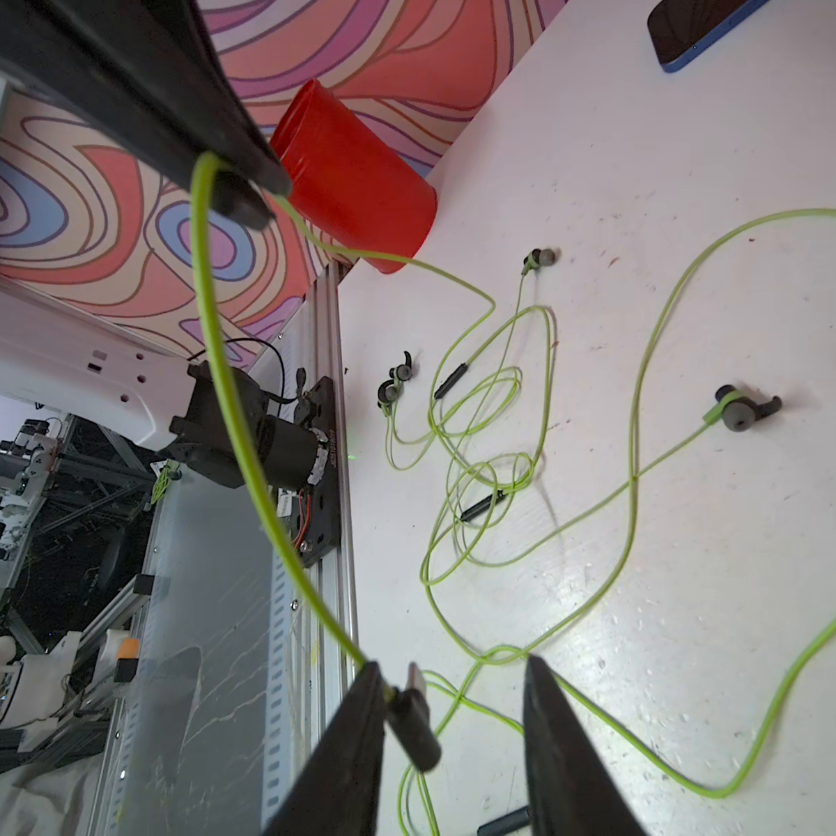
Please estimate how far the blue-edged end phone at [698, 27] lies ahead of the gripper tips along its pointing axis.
Around 13.2 in to go.
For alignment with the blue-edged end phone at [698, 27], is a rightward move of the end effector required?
Yep.
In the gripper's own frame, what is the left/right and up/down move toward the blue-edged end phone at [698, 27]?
Shift 6.4 in to the right and 6.6 in up.
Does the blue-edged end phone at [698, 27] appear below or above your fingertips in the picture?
In the picture, the blue-edged end phone at [698, 27] is above the fingertips.
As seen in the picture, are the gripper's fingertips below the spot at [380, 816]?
Nope.
